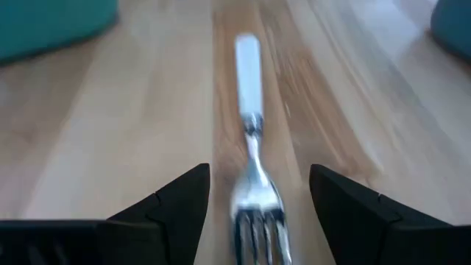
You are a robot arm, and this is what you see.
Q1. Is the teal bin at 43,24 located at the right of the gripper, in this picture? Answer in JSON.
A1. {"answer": false}

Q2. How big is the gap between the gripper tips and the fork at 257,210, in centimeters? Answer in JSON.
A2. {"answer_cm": 1.6}

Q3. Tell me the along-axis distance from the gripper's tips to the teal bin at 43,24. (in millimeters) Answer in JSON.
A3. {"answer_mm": 80}

